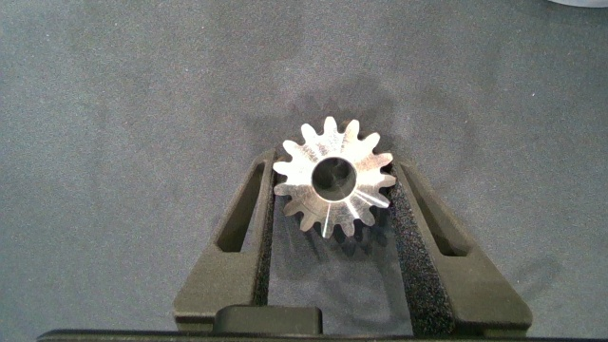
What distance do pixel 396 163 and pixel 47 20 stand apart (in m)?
0.150

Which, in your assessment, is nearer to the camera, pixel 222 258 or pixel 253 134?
pixel 222 258

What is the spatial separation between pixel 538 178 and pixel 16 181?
229 millimetres

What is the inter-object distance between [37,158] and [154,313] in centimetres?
8.6

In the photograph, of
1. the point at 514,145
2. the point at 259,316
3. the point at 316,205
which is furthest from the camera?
the point at 514,145

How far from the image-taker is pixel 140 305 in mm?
142

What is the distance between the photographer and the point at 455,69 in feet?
0.418

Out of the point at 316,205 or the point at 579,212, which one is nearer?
the point at 316,205

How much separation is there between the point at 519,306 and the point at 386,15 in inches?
4.32

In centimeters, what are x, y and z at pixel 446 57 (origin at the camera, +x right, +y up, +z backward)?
(5.9, 4.7, -12.7)

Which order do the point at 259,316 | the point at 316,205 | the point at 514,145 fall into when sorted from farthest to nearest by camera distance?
the point at 514,145 → the point at 316,205 → the point at 259,316

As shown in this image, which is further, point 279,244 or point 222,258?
point 279,244

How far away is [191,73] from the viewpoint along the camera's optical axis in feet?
0.416

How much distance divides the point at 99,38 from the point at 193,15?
0.040 metres

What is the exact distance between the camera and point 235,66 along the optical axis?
12.6cm

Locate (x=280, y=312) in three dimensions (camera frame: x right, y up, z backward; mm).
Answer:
(-5, -28, -61)

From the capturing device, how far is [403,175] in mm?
108

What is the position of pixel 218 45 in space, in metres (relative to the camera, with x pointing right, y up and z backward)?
(-0.035, 0.051, -0.125)

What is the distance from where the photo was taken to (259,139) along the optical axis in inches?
5.13

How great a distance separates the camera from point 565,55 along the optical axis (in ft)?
0.417

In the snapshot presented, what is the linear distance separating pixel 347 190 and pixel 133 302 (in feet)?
0.371

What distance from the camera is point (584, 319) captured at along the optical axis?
0.478 ft

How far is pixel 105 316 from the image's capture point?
14.3cm
